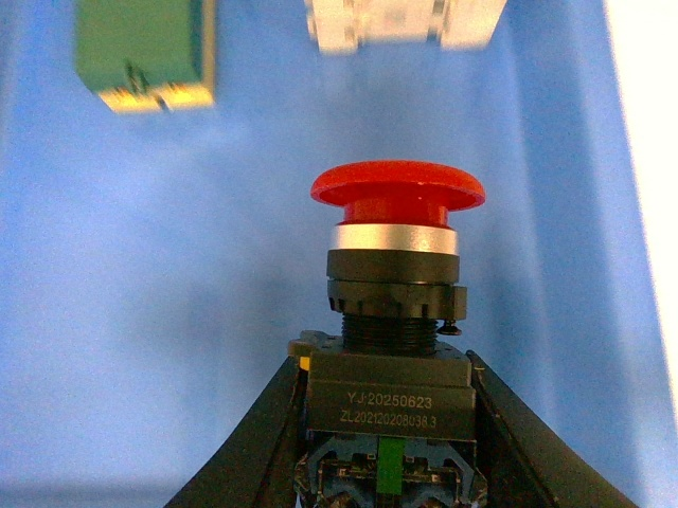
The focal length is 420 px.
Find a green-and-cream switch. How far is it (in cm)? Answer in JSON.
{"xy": [143, 52], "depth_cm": 15.6}
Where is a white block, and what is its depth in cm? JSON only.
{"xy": [403, 21], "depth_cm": 17.5}
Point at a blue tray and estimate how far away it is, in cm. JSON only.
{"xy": [159, 264], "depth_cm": 17.0}
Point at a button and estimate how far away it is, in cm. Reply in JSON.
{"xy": [397, 243], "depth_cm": 8.1}
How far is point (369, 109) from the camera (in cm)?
18.0
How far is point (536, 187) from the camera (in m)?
0.160
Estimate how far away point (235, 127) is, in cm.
18.0
